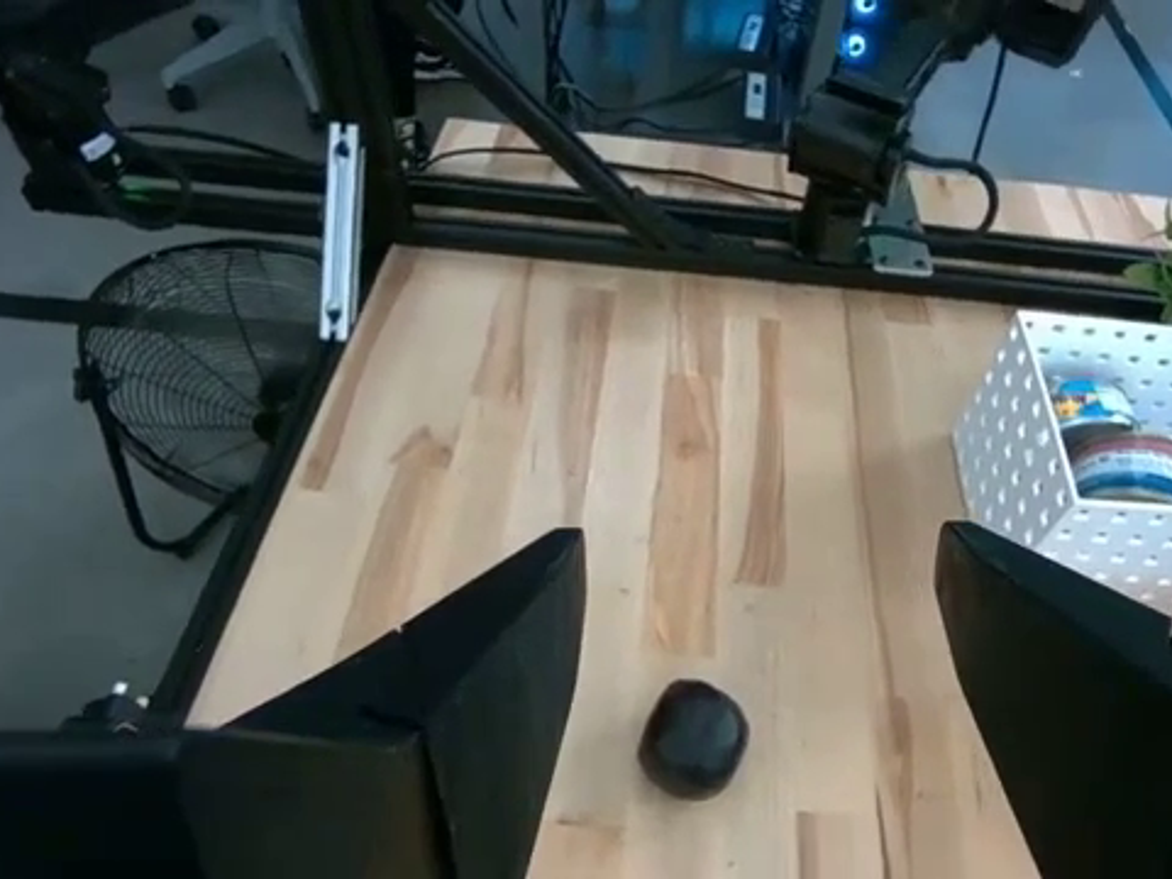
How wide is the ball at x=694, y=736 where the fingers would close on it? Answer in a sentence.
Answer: The width of the ball at x=694, y=736 is 1.9 in.
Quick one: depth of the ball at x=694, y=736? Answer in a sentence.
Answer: Relative to the camera, the ball at x=694, y=736 sits at a depth of 15.3 in.
